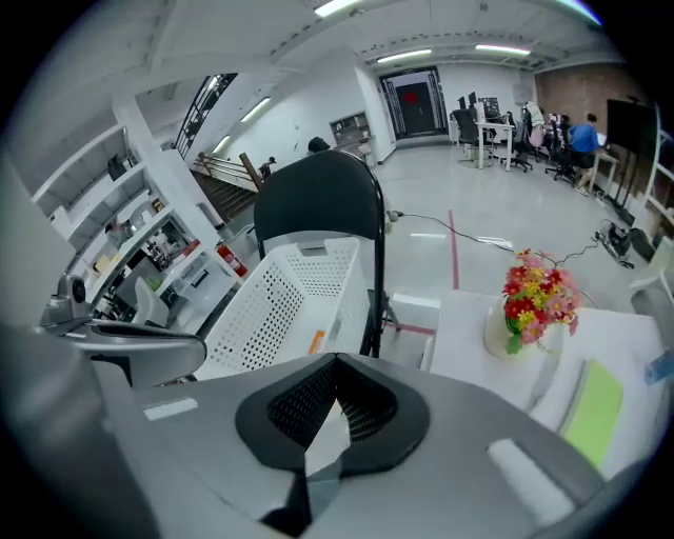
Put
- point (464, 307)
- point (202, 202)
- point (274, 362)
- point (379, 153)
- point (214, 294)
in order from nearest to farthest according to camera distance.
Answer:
point (464, 307), point (274, 362), point (214, 294), point (202, 202), point (379, 153)

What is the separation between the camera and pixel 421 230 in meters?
1.219

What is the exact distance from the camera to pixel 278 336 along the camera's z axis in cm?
42.3

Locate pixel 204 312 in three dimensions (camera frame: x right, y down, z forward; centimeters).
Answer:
(-118.6, 33.7, 116.2)

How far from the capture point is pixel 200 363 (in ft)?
0.309

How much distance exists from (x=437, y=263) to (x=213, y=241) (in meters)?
2.011

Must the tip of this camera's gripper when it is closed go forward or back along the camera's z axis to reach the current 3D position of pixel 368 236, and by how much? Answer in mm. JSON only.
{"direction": "forward", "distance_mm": 208}

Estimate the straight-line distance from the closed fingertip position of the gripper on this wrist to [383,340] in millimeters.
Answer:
733

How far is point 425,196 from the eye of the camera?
1.590 meters

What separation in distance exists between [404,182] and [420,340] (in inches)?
87.99

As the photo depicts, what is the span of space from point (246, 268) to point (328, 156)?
1764mm

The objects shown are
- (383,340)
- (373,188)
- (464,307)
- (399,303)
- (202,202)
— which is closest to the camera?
(373,188)

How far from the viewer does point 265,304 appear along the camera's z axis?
39.1 centimetres

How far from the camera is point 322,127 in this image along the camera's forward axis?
297.5 cm

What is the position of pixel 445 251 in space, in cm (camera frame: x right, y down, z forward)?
(76.1, -16.5, 98.6)

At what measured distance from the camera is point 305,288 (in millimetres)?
505

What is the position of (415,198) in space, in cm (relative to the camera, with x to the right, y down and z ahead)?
(89.4, -87.4, 161.9)

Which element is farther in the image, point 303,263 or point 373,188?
point 303,263

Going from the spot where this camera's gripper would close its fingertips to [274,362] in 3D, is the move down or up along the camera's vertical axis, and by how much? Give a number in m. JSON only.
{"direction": "down", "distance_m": 0.194}

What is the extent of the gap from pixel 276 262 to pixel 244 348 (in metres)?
0.237

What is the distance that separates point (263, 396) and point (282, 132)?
17.328 feet

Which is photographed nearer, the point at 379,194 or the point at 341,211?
the point at 379,194

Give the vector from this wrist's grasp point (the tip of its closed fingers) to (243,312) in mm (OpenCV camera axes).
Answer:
(-211, 35, 228)

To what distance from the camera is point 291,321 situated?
0.466 m

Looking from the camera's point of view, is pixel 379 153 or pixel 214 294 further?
pixel 379 153

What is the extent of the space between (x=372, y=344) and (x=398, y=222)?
4.231ft

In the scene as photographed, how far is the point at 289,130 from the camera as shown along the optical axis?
3.238 meters
